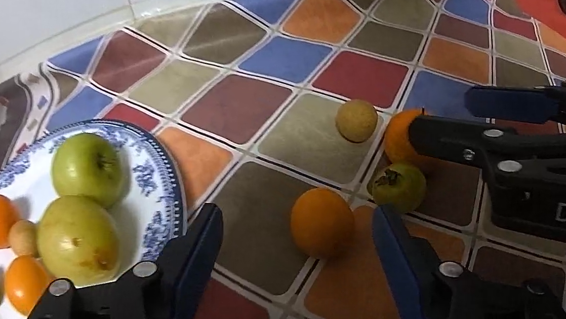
from the camera's view, the small yellow fruit at <355, 119> is, relative to the blue-and-white plate at <166, 178>, on the right.
To place the green fruit at <398, 186> at the blue-and-white plate at <166, 178>, the robot would have to move it horizontally to the left in the image.
Left/right direction to push the small orange at <322, 222> to the blue-and-white plate at <166, 178>: left.
